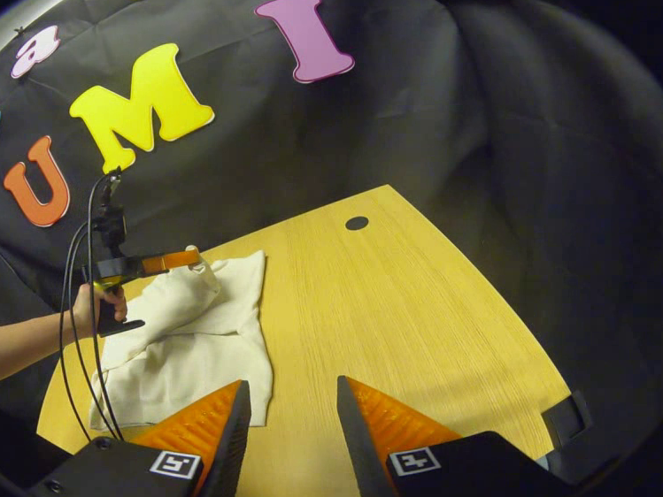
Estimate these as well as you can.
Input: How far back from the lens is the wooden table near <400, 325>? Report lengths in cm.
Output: 40.2cm.
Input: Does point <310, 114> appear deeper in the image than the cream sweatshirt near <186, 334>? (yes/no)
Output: yes
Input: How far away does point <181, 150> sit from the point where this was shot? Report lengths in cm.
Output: 61.1cm from the camera.
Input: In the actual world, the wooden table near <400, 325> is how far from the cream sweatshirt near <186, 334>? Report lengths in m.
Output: approx 0.398m
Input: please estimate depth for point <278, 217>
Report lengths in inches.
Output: 31.1in.
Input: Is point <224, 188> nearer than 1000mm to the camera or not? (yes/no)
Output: yes
